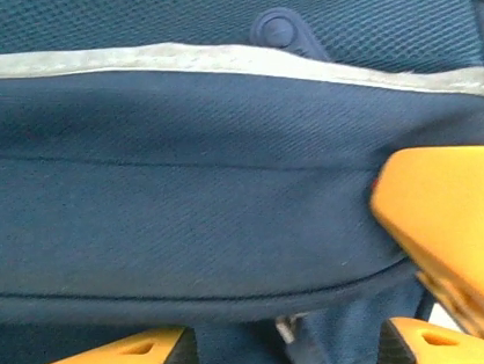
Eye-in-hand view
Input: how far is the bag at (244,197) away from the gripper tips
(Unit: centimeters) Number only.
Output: 3.1
